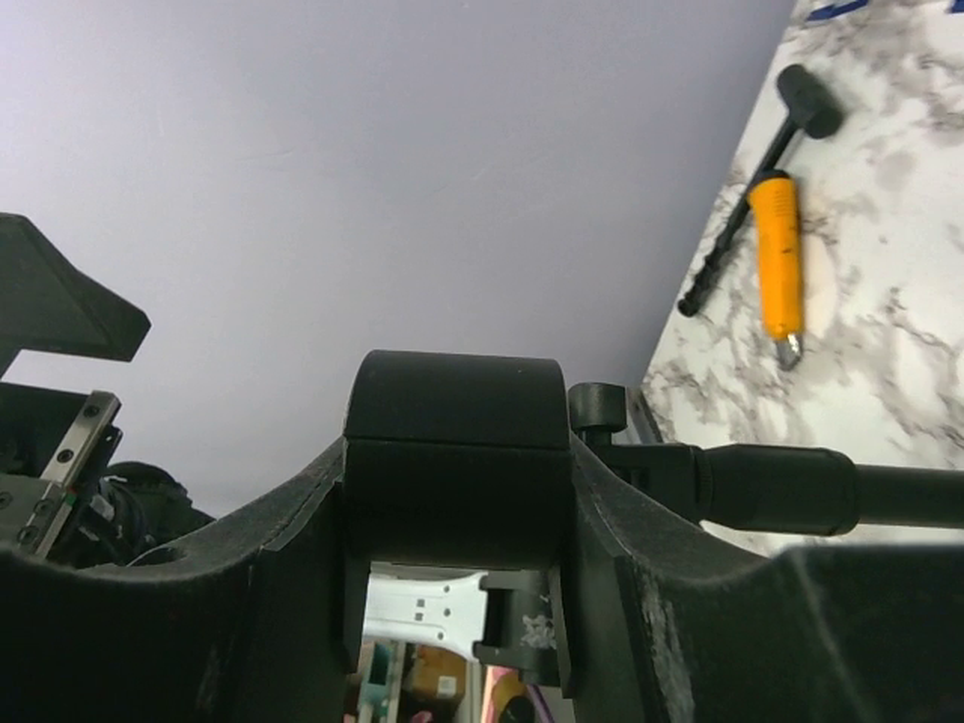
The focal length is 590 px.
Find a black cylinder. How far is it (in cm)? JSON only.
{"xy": [898, 496], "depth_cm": 17.3}
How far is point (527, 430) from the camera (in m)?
0.103
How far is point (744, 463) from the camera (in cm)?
17.1
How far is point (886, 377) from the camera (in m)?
0.301
